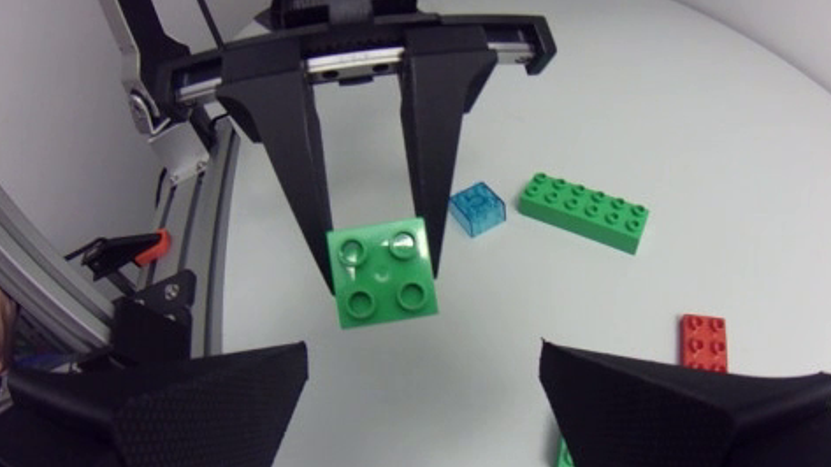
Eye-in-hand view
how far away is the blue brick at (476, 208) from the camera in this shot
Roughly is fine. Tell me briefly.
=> Depth: 11 inches.
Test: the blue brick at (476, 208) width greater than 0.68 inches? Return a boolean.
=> true
